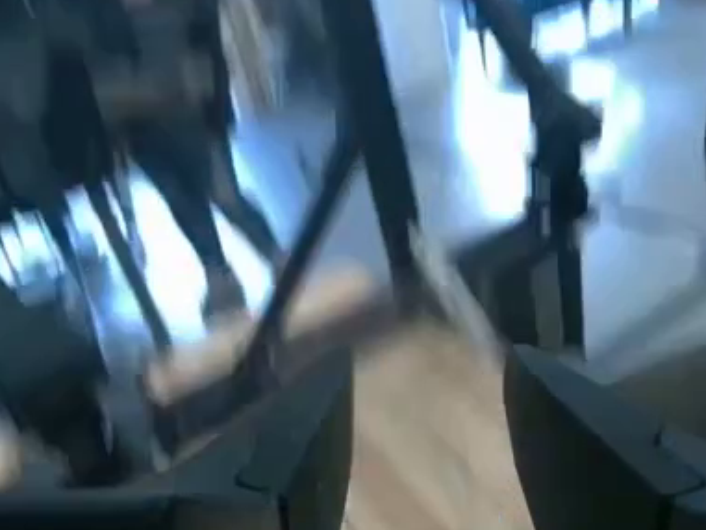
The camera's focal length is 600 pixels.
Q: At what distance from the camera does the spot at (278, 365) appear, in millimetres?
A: 607
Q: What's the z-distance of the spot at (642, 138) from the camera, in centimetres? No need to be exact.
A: 297
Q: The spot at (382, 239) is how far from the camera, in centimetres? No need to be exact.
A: 62
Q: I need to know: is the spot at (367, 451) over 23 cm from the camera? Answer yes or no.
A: Yes
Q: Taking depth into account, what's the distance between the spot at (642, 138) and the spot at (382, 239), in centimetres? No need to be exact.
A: 283
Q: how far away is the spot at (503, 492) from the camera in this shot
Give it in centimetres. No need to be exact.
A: 45
